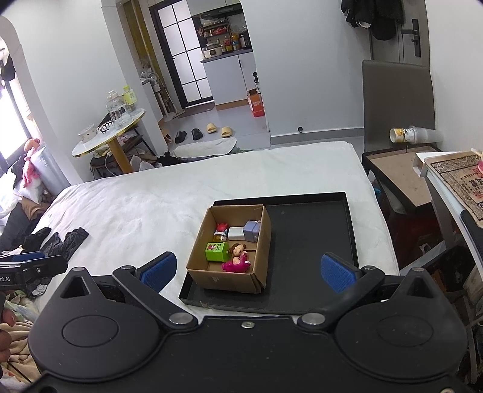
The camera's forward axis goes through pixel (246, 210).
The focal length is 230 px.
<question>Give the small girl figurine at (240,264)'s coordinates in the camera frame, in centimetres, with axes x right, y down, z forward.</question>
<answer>(-1.6, 13.0, 45.3)</answer>
